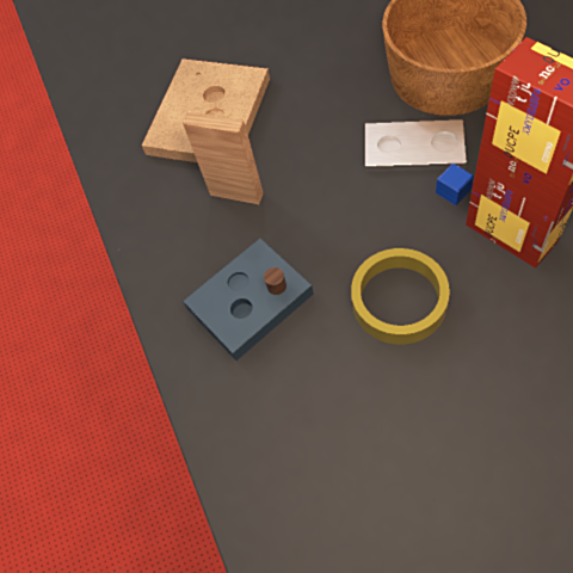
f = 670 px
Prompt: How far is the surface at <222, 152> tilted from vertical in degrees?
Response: 0°.

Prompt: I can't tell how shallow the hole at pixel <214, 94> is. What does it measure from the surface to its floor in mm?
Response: 10 mm.

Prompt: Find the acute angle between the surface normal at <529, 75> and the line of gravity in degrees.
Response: 1°.

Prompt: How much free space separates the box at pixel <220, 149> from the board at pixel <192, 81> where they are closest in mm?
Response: 26 mm.

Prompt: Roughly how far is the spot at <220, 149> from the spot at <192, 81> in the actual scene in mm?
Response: 193 mm.

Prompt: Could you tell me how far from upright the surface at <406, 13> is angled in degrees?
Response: 7°.

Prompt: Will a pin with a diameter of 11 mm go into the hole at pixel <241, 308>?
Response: Yes.

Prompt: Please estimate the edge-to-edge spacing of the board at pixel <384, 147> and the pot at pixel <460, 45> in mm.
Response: 15 mm.

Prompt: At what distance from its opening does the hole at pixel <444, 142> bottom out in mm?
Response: 5 mm.

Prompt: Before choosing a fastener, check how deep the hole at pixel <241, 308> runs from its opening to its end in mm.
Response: 12 mm.

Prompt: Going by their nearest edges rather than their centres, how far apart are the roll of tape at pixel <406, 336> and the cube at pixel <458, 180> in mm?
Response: 81 mm.

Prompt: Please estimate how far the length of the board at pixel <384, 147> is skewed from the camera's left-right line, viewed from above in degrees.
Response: 3°.

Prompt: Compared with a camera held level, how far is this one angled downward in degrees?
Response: 61°.

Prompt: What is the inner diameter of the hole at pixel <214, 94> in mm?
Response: 27 mm.

